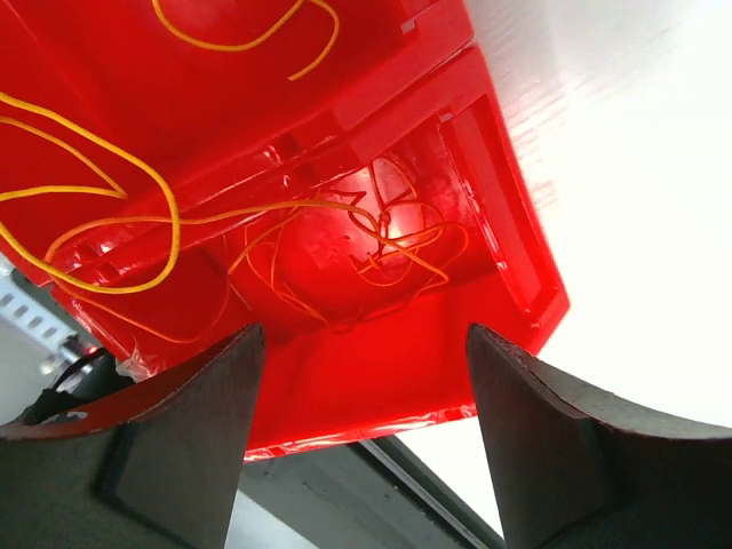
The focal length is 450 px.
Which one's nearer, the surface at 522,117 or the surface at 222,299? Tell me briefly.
I'd say the surface at 522,117.

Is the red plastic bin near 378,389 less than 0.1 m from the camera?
no

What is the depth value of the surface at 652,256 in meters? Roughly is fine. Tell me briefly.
0.21 m from the camera.

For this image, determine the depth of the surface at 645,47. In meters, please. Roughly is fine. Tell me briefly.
Somewhere near 0.16 m.

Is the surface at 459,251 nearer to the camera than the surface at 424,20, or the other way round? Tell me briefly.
The closer one is the surface at 424,20.

